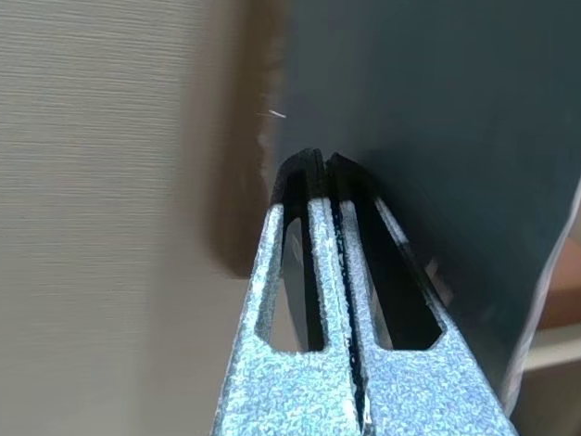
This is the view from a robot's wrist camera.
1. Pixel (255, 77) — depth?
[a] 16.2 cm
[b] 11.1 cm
a
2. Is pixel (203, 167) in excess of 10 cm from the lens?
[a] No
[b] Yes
b
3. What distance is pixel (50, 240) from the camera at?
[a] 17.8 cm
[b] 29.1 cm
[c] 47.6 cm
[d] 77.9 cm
a
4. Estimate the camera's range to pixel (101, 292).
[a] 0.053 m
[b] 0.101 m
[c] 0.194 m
c
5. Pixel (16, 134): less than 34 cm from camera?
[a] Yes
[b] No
a
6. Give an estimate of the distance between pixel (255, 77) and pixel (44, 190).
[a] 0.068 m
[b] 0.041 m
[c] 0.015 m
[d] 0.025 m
a
